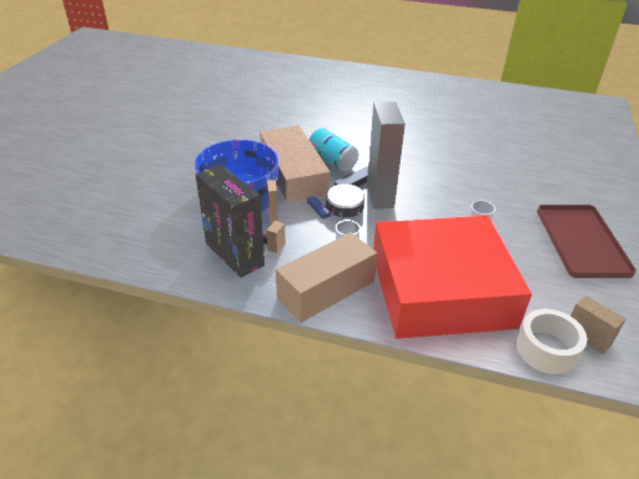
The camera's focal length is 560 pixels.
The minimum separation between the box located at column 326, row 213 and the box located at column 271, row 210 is 7.7 centimetres.
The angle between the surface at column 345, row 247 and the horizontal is 0°.
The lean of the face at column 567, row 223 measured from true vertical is 90°.
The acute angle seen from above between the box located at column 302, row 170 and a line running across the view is 71°.
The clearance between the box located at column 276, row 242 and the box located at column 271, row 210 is 5.1 centimetres.
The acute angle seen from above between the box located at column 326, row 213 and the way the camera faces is 29°.
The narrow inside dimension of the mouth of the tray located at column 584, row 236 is 12.1 centimetres.
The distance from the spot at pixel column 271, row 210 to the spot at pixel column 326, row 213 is 12.1 centimetres.
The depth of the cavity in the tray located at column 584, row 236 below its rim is 1.2 centimetres.
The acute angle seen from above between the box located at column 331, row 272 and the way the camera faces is 52°.
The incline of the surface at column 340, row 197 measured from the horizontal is 1°.
